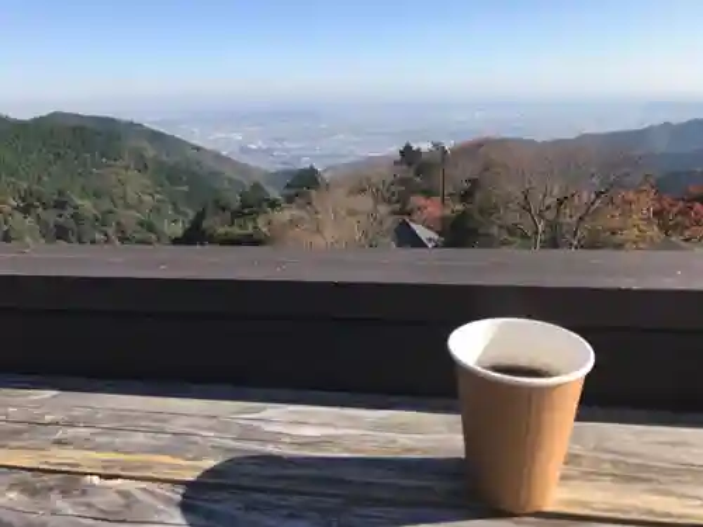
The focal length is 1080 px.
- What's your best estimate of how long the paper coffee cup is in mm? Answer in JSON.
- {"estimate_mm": 106}
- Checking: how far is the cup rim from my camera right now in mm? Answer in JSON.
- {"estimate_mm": 558}
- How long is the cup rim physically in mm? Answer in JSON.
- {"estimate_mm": 78}
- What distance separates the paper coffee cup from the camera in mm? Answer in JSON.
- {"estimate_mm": 563}
